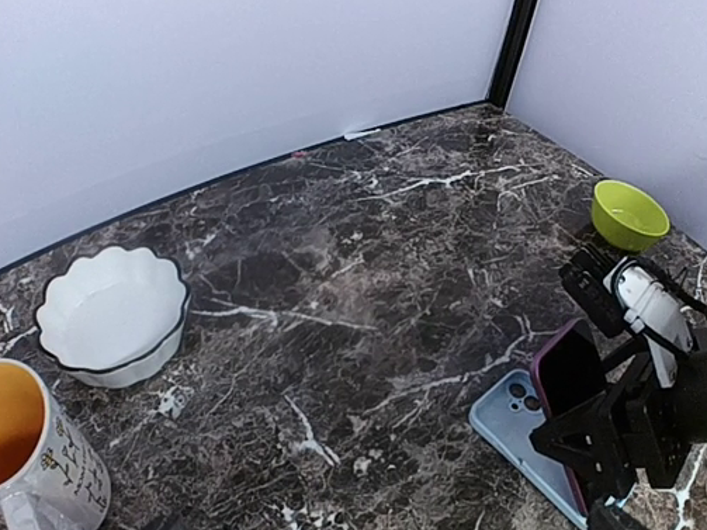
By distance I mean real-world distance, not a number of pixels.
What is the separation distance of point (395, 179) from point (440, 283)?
0.604ft

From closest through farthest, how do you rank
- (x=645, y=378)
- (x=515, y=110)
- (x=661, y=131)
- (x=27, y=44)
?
(x=645, y=378) → (x=27, y=44) → (x=661, y=131) → (x=515, y=110)

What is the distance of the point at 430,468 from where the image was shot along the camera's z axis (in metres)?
0.340

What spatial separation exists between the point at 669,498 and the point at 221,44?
643 millimetres

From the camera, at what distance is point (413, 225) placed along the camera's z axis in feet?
1.788

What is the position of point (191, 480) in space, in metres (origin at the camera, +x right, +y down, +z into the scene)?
(-0.119, 0.155, 0.314)

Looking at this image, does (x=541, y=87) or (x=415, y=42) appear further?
(x=541, y=87)

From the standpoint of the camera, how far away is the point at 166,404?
35.5 centimetres

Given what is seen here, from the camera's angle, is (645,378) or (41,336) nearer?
(645,378)

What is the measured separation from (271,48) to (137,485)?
485 mm

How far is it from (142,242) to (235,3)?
27.9 centimetres

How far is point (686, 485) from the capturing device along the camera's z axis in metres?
0.331

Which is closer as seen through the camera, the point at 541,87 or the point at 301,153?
the point at 301,153

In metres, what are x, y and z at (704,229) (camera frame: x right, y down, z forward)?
(0.579, -0.066, 0.650)

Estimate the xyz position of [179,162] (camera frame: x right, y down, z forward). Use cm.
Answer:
(-21.1, -12.5, 55.1)

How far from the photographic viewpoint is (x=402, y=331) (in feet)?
1.427

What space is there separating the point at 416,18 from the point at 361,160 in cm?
24.0

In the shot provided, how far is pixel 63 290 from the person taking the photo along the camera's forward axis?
38.5 cm

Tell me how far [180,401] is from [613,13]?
821mm

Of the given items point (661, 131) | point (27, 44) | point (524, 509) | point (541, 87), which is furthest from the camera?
point (541, 87)

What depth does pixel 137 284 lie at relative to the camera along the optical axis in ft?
1.369

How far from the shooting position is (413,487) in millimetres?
328

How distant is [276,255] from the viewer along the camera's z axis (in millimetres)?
488
